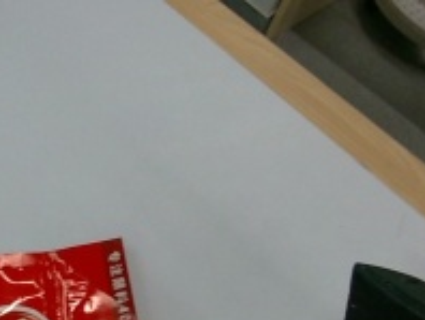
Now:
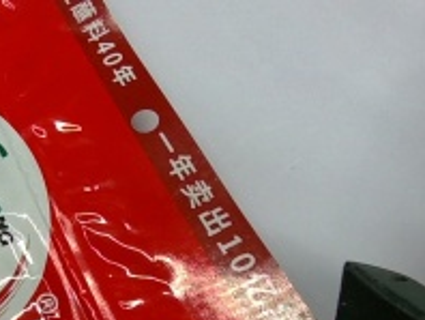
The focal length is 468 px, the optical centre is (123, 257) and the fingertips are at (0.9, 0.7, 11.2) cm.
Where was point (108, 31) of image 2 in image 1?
[128, 299]
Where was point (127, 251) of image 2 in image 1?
out of view
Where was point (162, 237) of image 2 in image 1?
out of view
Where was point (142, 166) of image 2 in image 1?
out of view
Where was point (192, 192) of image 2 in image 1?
out of view
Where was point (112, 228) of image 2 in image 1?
out of view
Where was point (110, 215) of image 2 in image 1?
out of view
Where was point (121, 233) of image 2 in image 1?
out of view
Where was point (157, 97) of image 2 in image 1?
out of view
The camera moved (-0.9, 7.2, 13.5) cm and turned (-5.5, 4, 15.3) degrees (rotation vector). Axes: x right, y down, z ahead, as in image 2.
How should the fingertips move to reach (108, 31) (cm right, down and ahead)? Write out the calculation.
Same point in image 1: (128, 299)
Lens distortion: small
With the camera's turn undone = (128, 299) rotated by (5.5, -4, -15.3) degrees = (101, 256)
Parallax in y = 256 − 31 = 225 px
Pixels from centre = 256 − 257 = -1 px
Depth = (focal length × move down − pixels from centre × move ahead) ÷ parallax = (468 × 7.2 − (-1) × 13.5) ÷ 225 = (3369.6 − (-13.5)) ÷ 225 = 3383.1 ÷ 225 = 15.0 cm
Right of the camera = (x − centre x) × depth ÷ focal length = (108 − 123) × 15.0 ÷ 468 = -0.5 cm
Down from the camera = (y − centre y) × depth ÷ focal length = (31 − 257) × 15.0 ÷ 468 = -7.2 cm
Offset = (right, down, depth) − fingertips = (-0.5, -7.2, 15.0) − (0.9, 0.7, 11.2) = (-1.4, -7.9, 3.8) cm
Is that point where the fingertips would close? no
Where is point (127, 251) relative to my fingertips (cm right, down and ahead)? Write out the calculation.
Same point in image 1: out of view, so can't triangulate
Depth ≈ 11.7 cm
Right of the camera = (x − centre x) × depth ÷ focal length = (127 − 123) × 11.7 ÷ 468 = 0.1 cm
Down from the camera = (y − centre y) × depth ÷ focal length = (251 − 257) × 11.7 ÷ 468 = -0.1 cm
Offset = (right, down, depth) − fingertips = (0.1, -0.1, 11.7) − (0.9, 0.7, 11.2) = (-0.8, -0.8, 0.5) cm
Is that point where the fingertips would close? maybe
